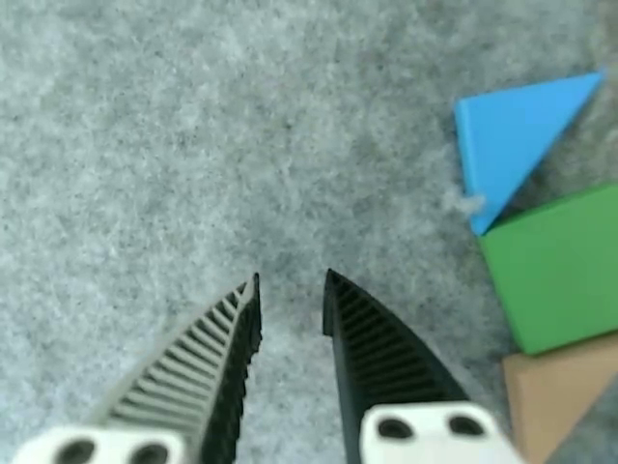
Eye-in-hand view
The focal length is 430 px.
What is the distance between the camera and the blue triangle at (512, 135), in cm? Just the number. 10.6
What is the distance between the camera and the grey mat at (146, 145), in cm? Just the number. 12.4
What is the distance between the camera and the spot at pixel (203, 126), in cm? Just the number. 12.2
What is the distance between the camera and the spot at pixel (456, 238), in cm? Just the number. 12.1
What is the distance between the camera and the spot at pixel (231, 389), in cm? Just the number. 8.8
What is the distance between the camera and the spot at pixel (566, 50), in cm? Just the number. 11.1
